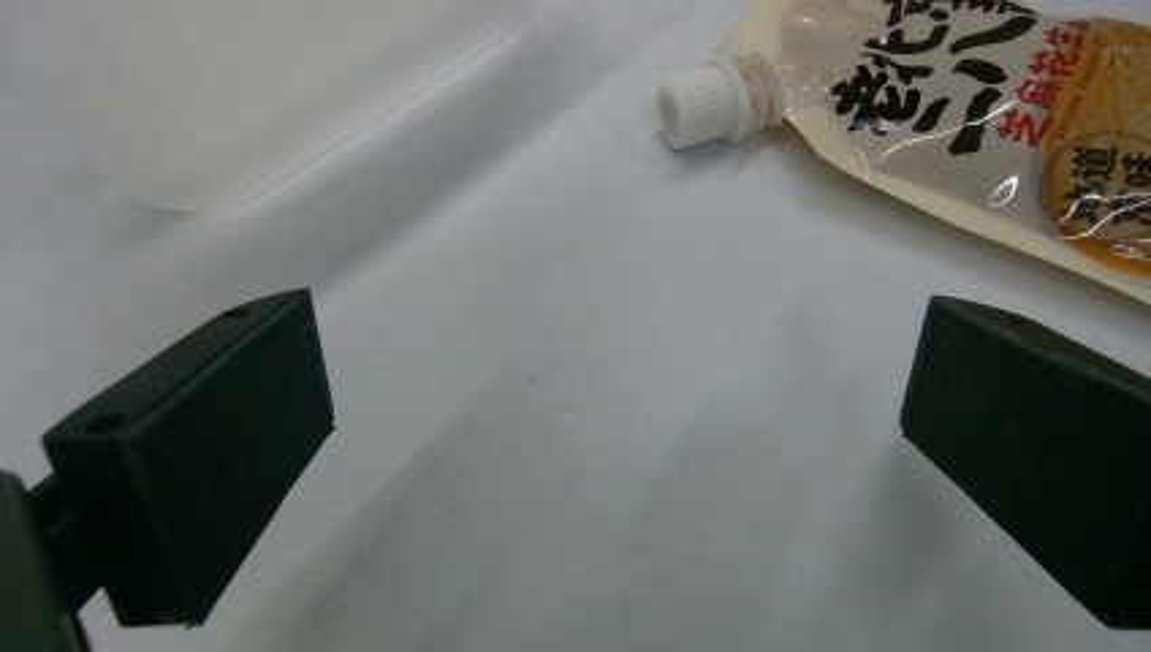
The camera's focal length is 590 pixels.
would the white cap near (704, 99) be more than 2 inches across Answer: Nope
